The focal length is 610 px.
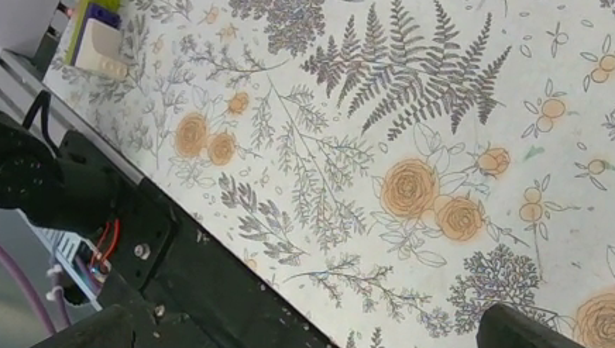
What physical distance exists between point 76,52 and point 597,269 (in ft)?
1.625

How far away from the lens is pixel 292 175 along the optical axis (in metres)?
0.455

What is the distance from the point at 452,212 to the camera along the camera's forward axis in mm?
376

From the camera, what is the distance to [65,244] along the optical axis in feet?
1.985

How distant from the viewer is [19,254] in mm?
649

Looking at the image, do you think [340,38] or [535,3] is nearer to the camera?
[535,3]

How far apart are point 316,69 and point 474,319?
0.711 ft

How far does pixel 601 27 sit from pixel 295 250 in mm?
238

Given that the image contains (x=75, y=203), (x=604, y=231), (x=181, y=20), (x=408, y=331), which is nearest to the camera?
(x=604, y=231)

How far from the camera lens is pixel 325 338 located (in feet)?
1.346

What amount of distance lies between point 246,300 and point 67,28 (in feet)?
1.321

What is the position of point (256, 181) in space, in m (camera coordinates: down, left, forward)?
(0.006, 0.040, 0.475)

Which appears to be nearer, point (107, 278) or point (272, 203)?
point (272, 203)

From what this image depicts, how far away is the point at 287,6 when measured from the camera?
49.6 centimetres

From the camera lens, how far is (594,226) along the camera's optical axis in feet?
1.073

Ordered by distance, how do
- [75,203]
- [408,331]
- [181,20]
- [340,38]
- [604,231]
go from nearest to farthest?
[604,231] < [408,331] < [340,38] < [75,203] < [181,20]

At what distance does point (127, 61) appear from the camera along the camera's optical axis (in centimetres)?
60.4

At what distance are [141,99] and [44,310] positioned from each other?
0.764ft

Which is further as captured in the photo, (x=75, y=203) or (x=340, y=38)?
(x=75, y=203)

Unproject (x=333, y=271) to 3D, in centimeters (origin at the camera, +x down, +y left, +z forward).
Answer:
(6.7, -1.8, 41.6)

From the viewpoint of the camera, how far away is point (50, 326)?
1.918ft

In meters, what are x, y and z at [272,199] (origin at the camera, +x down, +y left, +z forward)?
(0.020, 0.026, 0.461)

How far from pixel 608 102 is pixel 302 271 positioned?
0.221 metres
